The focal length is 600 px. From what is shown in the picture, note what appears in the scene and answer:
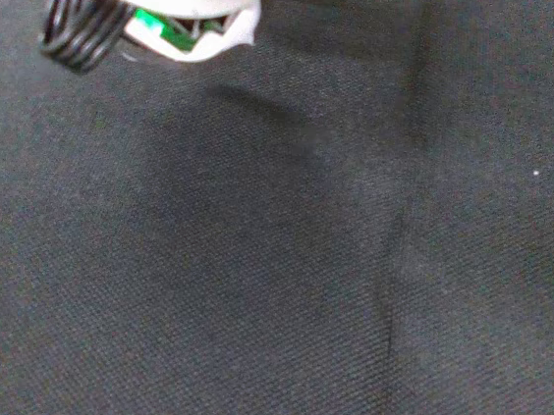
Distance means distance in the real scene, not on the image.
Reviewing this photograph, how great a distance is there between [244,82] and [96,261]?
0.050m

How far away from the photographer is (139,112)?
0.413 ft

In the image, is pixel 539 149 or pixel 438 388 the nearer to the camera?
pixel 438 388

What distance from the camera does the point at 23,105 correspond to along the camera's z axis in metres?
0.126

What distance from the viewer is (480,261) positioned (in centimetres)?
11.0

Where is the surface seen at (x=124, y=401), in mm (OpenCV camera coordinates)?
(-24, 31, 95)

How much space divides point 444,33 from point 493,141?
0.032 meters

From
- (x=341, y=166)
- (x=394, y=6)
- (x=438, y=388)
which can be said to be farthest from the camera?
(x=394, y=6)

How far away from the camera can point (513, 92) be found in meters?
0.132

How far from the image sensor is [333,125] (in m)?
0.126

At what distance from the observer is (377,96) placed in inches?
5.12

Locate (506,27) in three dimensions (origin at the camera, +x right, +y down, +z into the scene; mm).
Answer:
(54, -42, 142)

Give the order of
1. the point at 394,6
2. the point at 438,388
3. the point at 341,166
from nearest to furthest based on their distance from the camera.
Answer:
the point at 438,388 → the point at 341,166 → the point at 394,6

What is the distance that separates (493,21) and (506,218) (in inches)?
2.15

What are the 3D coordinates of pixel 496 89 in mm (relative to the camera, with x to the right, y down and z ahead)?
(48, -26, 132)

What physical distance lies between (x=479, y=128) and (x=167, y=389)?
0.081 meters

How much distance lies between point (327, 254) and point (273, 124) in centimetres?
3.2

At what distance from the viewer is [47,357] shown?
99mm

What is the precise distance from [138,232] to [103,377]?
0.088 feet

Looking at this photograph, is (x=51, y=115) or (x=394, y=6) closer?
(x=51, y=115)

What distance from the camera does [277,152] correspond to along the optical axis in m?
0.121

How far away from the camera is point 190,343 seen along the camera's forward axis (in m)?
0.100
